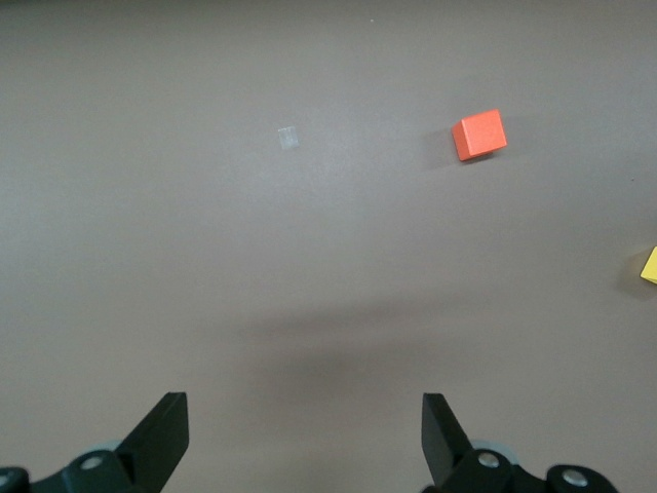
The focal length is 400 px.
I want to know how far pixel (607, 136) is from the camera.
21.7 inches
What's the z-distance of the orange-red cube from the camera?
20.1 inches
